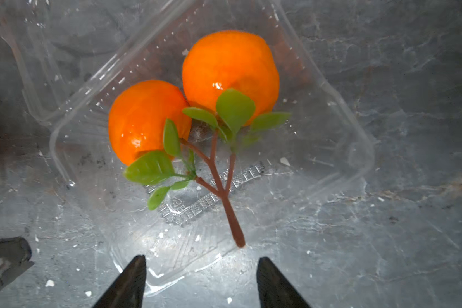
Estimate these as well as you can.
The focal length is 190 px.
1. How far to the left or right of where the gripper is pointing is the orange at (152, 101)?
3.4 cm to the left
2. What's the distance to the orange at (152, 101) from the camera position?
12.2 cm
3. Does reaching the container at (311, 155) mean moving the hand left or right?
Right
4. Find the depth of the container at (311, 155).
15.2 cm
